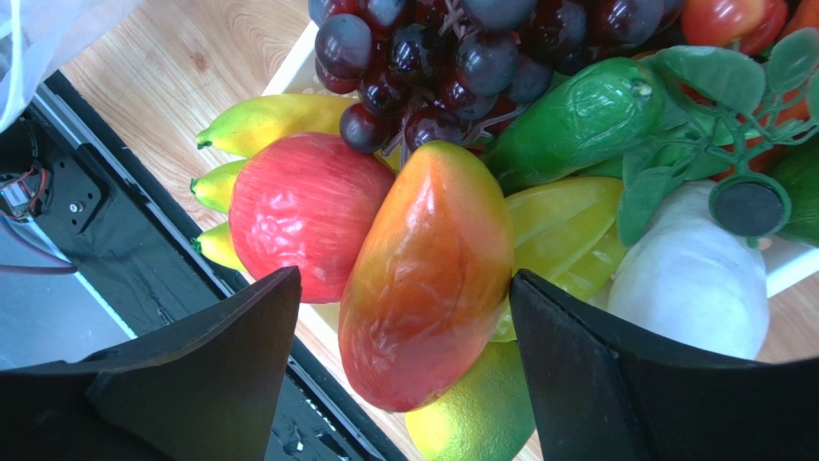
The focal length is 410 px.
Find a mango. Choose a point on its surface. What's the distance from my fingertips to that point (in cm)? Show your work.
Where the fingertips would meet: pixel (402, 276), depth ≈ 14.9 cm
Mango: pixel (428, 274), depth ≈ 12.8 cm
Forward = object depth − fingertip depth = 12.8 − 14.9 = -2.1 cm
Right of the fingertips ≈ 0.8 cm
Down from the fingertips ≈ -0.3 cm
Distance = √(forward² + right² + down²) = √((-2.1)² + 0.8² + (-0.3)²) = 2.3 cm
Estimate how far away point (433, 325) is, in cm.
13.4
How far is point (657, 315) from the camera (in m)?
0.140
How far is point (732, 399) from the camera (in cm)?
4.8
